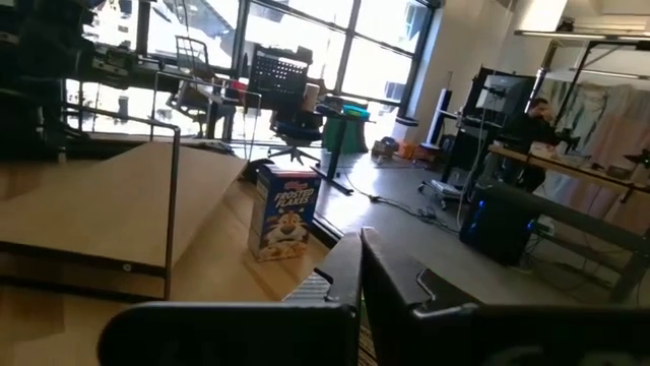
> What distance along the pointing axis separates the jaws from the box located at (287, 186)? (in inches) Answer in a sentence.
Along the gripper's pointing direction, the box located at (287, 186) lies ahead of the fingertips by 11.2 inches.
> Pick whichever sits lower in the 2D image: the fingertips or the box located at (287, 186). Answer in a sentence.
The fingertips are lower in the 2D image.
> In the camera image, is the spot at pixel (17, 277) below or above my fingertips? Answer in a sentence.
The spot at pixel (17, 277) appears below the fingertips in the camera image.
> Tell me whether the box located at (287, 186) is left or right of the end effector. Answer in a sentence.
In this image, the box located at (287, 186) sits on the gripper's left.
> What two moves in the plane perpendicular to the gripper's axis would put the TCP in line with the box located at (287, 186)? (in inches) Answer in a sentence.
The sideways and vertical offset from the gripper's axis to the box located at (287, 186) is 2.5 inches left and 3.6 inches down.
